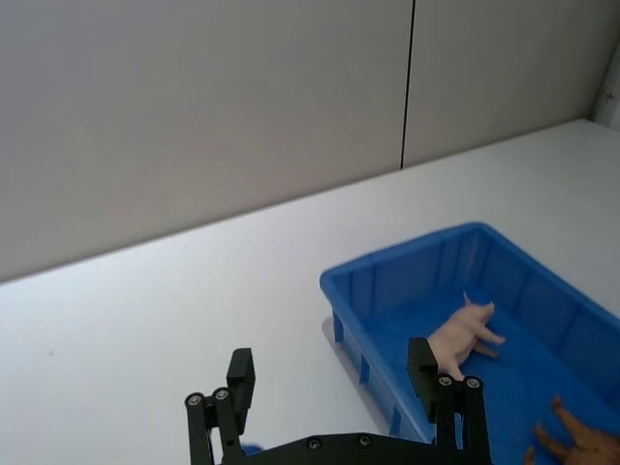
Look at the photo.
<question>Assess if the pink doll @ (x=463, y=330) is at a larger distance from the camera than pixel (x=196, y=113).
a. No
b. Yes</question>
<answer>a</answer>
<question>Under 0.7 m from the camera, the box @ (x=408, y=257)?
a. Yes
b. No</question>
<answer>a</answer>
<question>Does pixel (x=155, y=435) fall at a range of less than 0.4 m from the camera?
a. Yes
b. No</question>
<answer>a</answer>
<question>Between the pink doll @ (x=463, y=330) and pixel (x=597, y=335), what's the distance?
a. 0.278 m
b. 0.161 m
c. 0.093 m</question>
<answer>c</answer>
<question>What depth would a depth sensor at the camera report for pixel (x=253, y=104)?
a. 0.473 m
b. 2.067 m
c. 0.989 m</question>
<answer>a</answer>
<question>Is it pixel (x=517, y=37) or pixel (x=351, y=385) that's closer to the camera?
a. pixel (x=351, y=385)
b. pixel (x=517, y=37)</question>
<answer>a</answer>
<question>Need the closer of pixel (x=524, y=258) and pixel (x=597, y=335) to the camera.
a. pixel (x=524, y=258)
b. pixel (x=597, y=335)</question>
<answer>b</answer>
